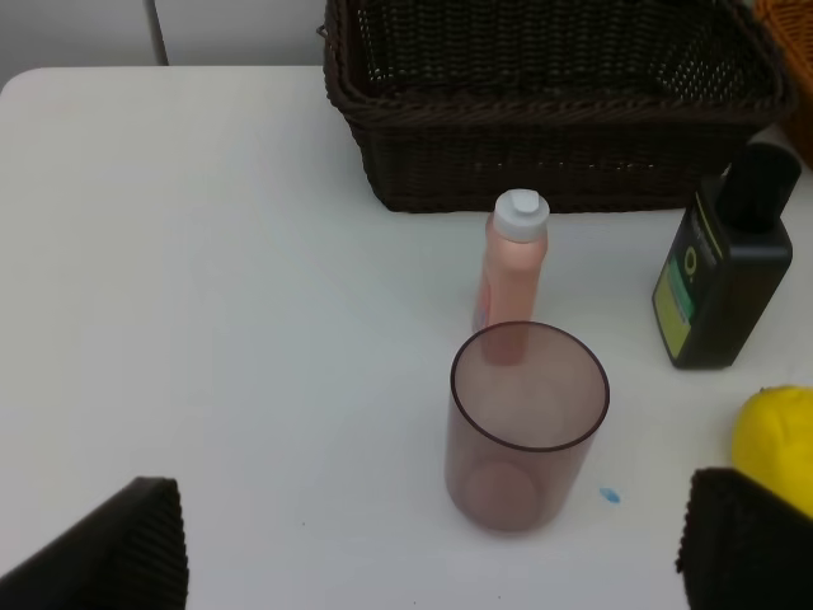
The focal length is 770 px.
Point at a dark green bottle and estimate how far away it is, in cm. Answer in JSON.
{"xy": [729, 257], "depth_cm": 38.4}
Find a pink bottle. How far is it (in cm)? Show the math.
Location: (517, 223)
Edge pixels: (484, 258), (540, 265)
Apparent size = √((540 − 484)² + (265 − 258)²) = 56 px
True size ≈ 3.1 cm
Distance from the camera = focal length × true size ÷ apparent size = 770 × 3.1 ÷ 56 = 42.6 cm
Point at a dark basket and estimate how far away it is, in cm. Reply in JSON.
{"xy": [600, 104], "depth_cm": 47.1}
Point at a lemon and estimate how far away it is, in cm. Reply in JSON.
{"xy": [771, 450], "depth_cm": 37.7}
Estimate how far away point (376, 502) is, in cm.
41.5
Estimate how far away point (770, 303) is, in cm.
51.7
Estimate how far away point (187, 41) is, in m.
0.73
